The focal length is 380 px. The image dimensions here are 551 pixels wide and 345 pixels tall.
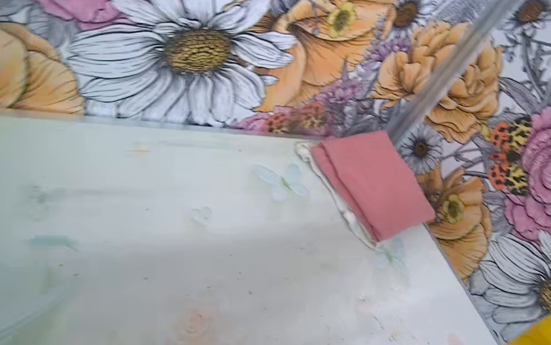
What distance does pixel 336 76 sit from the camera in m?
0.781

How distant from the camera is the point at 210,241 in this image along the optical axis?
57.0cm

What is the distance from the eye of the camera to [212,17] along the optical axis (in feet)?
1.970

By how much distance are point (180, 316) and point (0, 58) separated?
0.385m

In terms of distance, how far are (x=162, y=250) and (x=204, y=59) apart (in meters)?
0.297

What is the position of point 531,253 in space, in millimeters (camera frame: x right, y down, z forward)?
(528, 155, 719)

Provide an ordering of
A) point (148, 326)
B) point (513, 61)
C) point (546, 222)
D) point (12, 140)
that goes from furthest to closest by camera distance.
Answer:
point (513, 61)
point (546, 222)
point (12, 140)
point (148, 326)

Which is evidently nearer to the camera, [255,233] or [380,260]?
[255,233]

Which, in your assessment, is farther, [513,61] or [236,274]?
[513,61]

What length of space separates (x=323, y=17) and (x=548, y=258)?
2.022 ft

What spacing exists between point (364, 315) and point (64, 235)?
434 mm

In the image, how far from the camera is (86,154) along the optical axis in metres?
0.578

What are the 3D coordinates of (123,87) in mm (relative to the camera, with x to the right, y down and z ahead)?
(-230, -122, 638)

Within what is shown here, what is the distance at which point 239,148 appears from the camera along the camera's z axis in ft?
2.388

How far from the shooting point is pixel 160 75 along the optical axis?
0.644 metres

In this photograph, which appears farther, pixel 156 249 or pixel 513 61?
pixel 513 61

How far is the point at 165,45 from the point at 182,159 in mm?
164

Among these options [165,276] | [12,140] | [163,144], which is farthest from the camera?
[163,144]

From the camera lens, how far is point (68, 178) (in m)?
0.542

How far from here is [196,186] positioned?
62.6 cm

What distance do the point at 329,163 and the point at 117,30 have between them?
41.4cm

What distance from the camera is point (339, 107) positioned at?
2.808 ft

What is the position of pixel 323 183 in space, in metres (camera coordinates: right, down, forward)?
(0.101, 0.022, 0.773)
